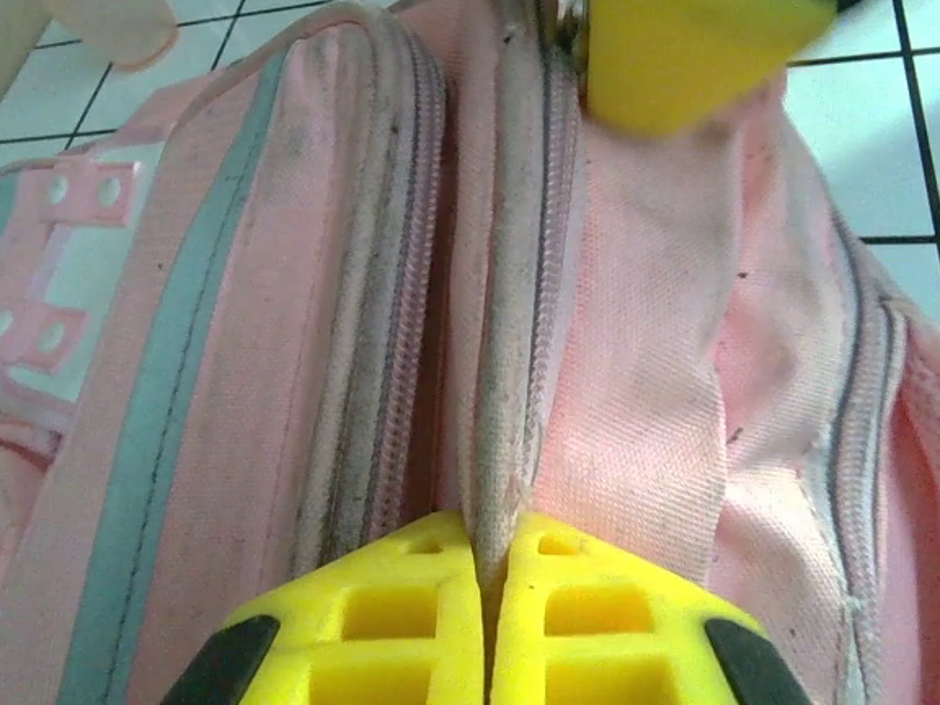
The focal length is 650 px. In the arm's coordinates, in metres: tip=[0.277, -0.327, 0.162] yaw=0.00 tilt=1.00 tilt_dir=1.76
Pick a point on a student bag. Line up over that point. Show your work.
Student bag: at (651, 346)
Where the gripper would land: (599, 627)
Error right in the image ≈ 0.028 m
Error up in the image ≈ 0.032 m
Image right, in the arm's axes = (cos(yaw), sin(yaw)) = (cos(0.00), sin(0.00)) = (1.000, 0.000)
Image up, in the arm's axes = (-sin(yaw), cos(yaw)) = (0.000, 1.000)
Move = error right × image right + error up × image up = 0.028 × (1.000, 0.000) + 0.032 × (0.000, 1.000) = (0.028, 0.032) m
Target = tip + move = (0.277, -0.327) + (0.028, 0.032) = (0.305, -0.295) m
Length of the move = √(0.028² + 0.032²) = 0.043 m
Already lined up (within 0.02 m)? 0.043 ≥ 0.02, so no
